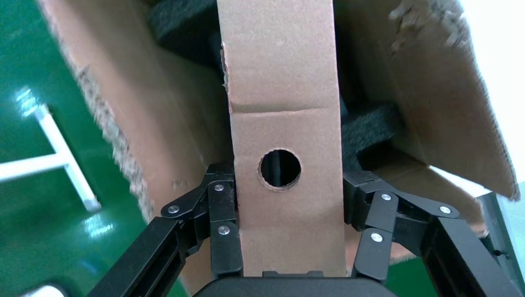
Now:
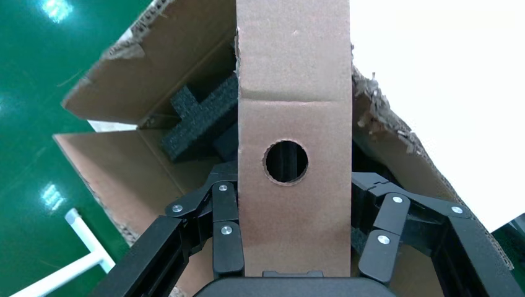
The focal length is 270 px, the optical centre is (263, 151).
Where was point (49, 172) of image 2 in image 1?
[22, 58]
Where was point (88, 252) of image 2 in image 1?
[53, 152]
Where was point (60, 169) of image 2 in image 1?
[36, 59]
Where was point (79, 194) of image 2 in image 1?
[53, 91]
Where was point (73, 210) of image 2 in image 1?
[44, 106]
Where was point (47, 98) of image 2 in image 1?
out of view
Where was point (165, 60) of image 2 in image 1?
out of view
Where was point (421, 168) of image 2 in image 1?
[450, 76]
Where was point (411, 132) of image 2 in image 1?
[459, 18]
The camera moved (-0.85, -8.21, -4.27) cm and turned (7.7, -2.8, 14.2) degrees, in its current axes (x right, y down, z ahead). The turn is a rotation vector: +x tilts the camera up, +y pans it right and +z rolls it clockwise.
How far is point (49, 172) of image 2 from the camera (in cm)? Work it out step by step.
Same point in image 1: (22, 58)
Lens distortion: small
Corrected for the turn = (22, 58) rotated by (-7.7, 2.8, -14.2) degrees = (39, 155)
Disparity in y = 155 − 172 = -17 px
Pixels from centre = 155 − 151 = 4 px
Depth = (focal length × move down − pixels from centre × move ahead) / disparity = (270 × (-8.21) − 4 × (-4.27)) / (-17) = (-2216.7 − (-17.08)) / (-17) = -2199.62 / (-17) = 129.4 cm
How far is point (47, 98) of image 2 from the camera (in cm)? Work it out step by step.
Same point in image 1: out of view, so can't triangulate
Depth by eye ≈ 125.2 cm
